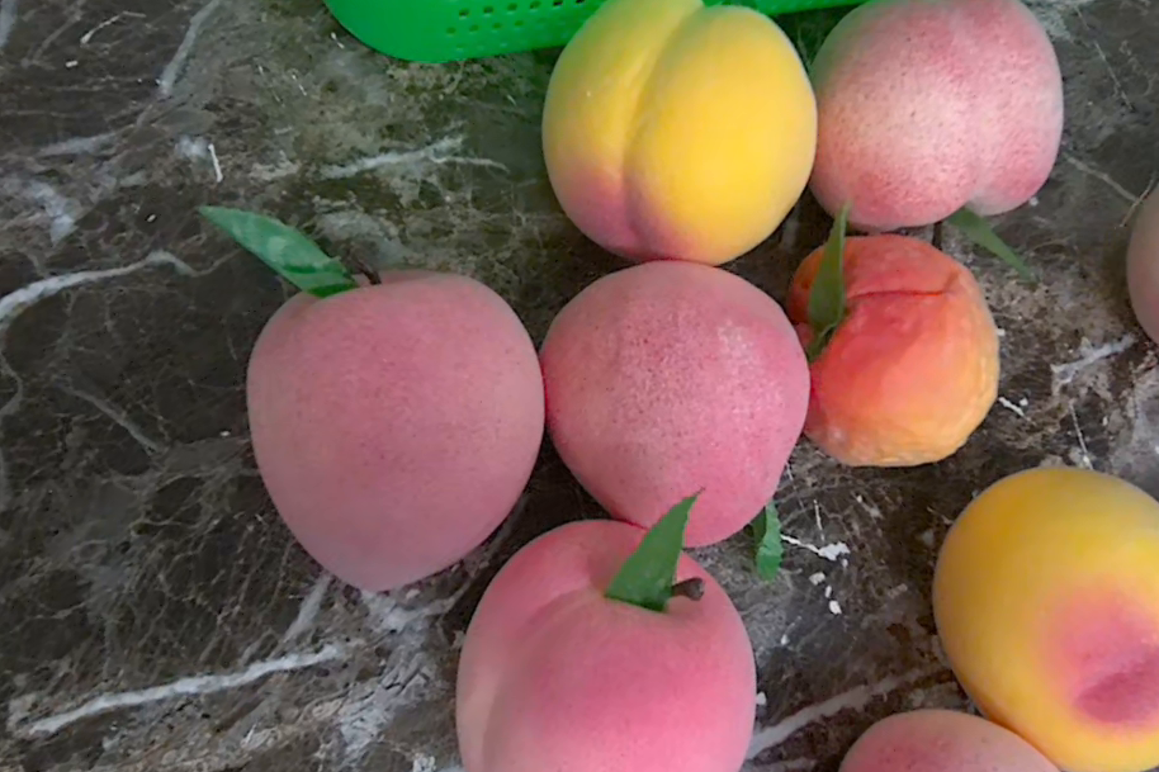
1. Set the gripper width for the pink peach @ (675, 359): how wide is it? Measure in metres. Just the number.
0.07
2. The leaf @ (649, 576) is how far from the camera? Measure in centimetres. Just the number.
21
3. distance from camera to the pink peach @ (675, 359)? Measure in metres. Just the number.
0.22
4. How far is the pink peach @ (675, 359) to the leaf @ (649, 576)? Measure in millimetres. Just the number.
51
